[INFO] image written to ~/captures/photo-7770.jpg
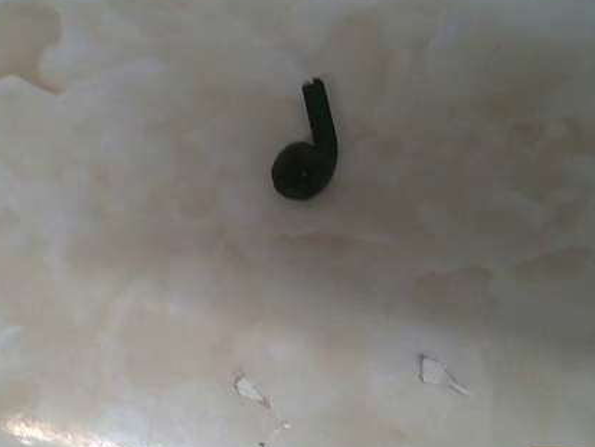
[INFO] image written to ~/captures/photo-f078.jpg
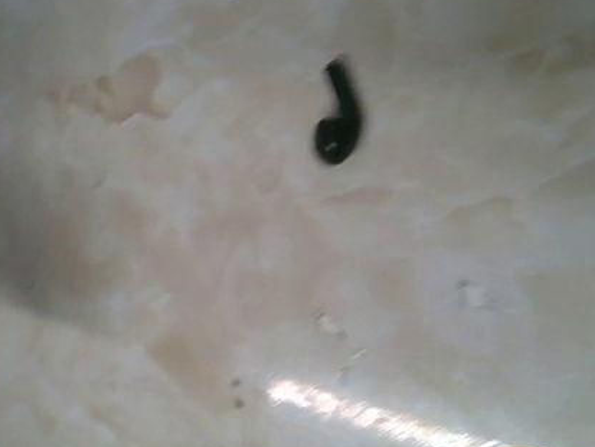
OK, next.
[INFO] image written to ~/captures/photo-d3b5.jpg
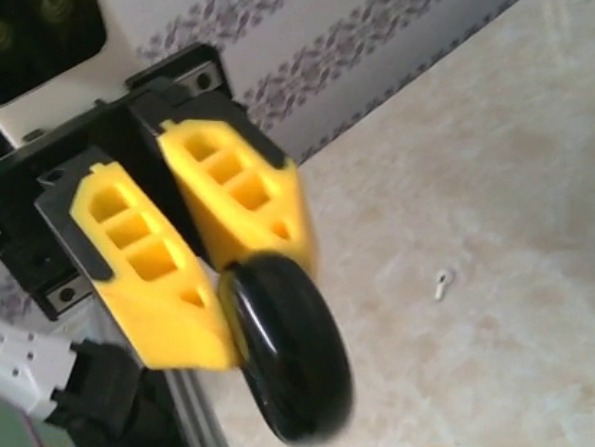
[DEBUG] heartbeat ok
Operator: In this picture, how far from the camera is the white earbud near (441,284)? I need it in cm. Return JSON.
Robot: {"estimate_cm": 55.2}
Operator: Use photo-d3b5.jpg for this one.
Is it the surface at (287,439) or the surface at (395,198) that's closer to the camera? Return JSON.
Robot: {"estimate": "surface at (287,439)"}
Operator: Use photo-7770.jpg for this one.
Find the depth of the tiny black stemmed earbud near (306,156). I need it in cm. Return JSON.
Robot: {"estimate_cm": 15.3}
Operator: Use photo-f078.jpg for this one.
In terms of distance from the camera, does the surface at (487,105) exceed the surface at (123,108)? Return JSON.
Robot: {"estimate": false}
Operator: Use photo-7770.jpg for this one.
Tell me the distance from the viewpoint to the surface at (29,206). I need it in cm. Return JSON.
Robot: {"estimate_cm": 16.8}
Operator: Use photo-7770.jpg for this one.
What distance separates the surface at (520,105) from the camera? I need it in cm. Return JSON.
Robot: {"estimate_cm": 15.6}
